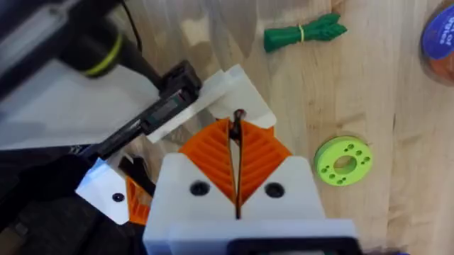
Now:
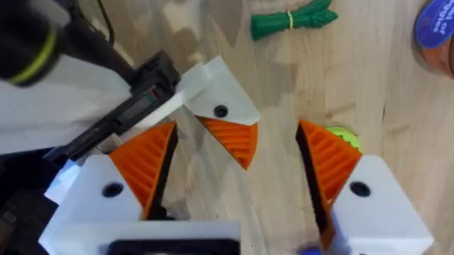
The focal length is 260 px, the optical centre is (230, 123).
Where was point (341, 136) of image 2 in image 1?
[352, 145]
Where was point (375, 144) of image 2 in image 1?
[386, 153]
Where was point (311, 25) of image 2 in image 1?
[321, 38]
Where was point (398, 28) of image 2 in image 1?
[405, 41]
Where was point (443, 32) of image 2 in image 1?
[449, 43]
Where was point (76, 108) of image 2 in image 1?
[115, 107]
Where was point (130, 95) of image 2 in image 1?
[159, 97]
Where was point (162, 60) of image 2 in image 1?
[187, 67]
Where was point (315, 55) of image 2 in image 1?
[325, 66]
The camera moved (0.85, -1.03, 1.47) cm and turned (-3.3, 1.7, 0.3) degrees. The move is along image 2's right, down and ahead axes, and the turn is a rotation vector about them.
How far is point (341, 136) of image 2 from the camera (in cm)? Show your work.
Same point in image 1: (352, 145)
Lens distortion: small
Corrected for the turn = (352, 145) rotated by (3.3, -1.7, -0.3) degrees = (342, 129)
Disparity in y = 129 - 136 = -7 px, too small to triangulate
Estimated depth ≈ 40.3 cm
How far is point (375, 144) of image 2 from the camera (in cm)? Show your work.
Same point in image 1: (386, 153)
Lens distortion: small
Corrected for the turn = (386, 153) rotated by (3.3, -1.7, -0.3) degrees = (375, 137)
Disparity in y = 137 - 144 = -7 px, too small to triangulate
Estimated depth ≈ 43.5 cm
